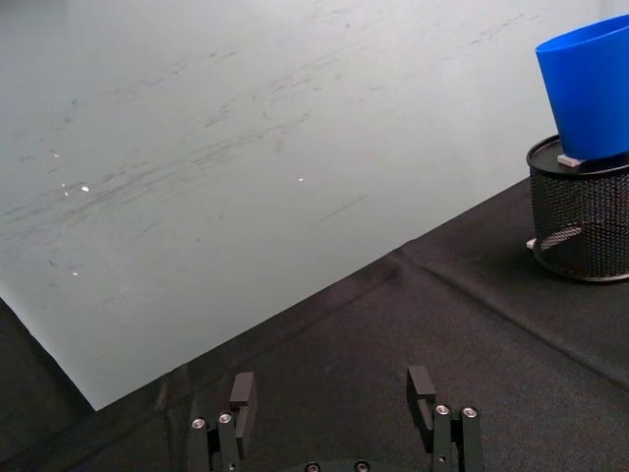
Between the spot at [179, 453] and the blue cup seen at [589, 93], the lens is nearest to the blue cup seen at [589, 93].
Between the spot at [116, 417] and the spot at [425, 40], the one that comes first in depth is the spot at [116, 417].
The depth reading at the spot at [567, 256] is 12.3 in.
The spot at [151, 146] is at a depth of 24.1 in.
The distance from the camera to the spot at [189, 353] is 29.0 in.
